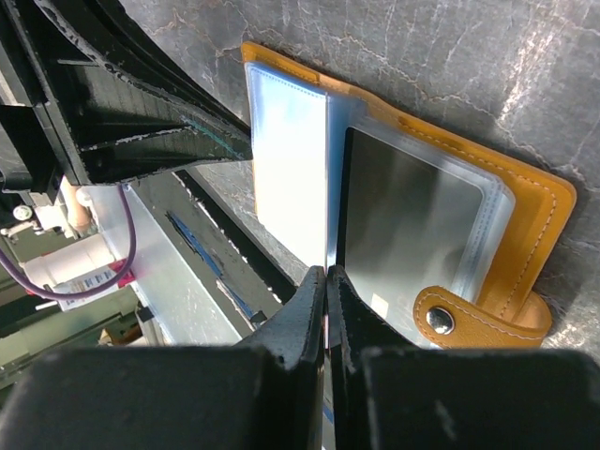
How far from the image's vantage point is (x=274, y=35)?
7.02 inches

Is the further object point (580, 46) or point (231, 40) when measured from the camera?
point (231, 40)

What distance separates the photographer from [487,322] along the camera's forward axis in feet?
0.40

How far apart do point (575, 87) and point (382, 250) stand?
0.09m

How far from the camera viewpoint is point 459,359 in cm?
3.2

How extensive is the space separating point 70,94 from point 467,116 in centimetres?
15.5

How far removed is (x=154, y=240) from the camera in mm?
528

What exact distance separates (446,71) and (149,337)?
0.86 metres

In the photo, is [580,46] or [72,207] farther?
[72,207]

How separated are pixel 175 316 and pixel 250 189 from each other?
1.427ft

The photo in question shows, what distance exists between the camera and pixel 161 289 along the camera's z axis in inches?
24.82

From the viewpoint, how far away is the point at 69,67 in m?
0.17

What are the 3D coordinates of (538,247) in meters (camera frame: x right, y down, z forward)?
(0.069, 0.007, 0.112)

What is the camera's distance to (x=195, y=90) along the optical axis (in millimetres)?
192

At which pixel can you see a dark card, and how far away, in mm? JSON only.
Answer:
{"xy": [413, 225], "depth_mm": 142}

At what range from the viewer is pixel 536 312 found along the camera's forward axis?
12.1 centimetres

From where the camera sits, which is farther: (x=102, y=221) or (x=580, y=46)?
(x=102, y=221)

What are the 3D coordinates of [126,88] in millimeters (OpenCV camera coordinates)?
(-73, -58, 178)
